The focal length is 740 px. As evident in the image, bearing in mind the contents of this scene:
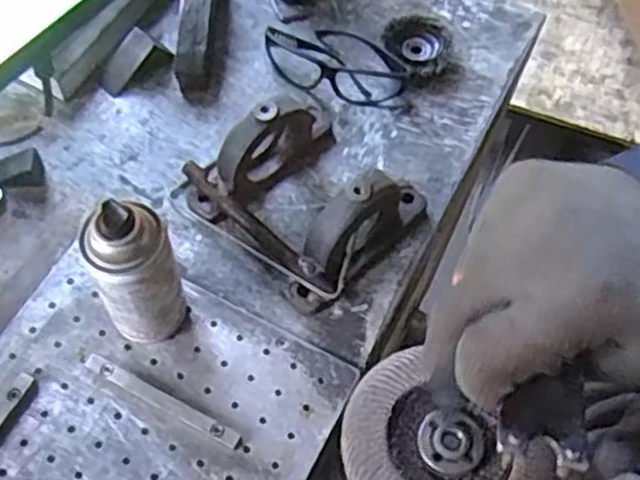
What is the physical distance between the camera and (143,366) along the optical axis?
0.60 m

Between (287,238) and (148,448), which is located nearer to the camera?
(148,448)

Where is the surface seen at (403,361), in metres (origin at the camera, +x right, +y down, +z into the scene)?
(0.039, 0.057, 0.352)

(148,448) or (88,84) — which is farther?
(88,84)

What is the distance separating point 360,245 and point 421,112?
0.18 metres

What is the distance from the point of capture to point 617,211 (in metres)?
0.28

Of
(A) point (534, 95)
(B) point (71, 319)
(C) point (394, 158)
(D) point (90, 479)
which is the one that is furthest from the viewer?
(A) point (534, 95)

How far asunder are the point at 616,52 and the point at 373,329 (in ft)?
2.61

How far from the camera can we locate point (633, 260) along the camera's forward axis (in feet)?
0.87

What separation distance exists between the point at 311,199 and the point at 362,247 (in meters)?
0.08

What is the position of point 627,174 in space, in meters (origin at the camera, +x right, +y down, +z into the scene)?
(0.125, -0.027, 0.304)

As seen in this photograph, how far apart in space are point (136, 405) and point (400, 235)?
26.7 centimetres

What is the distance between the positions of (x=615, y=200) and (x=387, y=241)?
0.37m

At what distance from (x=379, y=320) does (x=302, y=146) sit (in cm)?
17.6

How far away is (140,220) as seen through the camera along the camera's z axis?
1.649 ft

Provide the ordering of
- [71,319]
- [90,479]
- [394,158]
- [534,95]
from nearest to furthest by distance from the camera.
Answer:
[90,479]
[71,319]
[394,158]
[534,95]

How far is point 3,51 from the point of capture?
0.72m

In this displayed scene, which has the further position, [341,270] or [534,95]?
[534,95]

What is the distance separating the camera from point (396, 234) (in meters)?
0.66

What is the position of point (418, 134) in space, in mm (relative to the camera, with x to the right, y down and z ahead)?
(97, -104, 733)

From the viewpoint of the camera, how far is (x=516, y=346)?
261 mm

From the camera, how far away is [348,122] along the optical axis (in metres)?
0.73

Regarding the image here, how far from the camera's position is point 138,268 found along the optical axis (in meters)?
0.50
